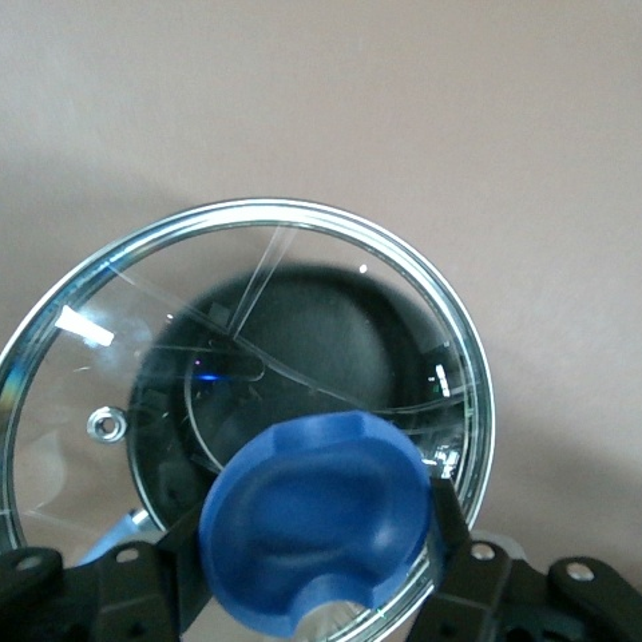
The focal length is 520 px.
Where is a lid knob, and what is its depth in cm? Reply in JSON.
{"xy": [317, 522], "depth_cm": 13.5}
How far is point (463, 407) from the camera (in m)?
0.222
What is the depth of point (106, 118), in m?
0.302
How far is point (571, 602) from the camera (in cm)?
9.8
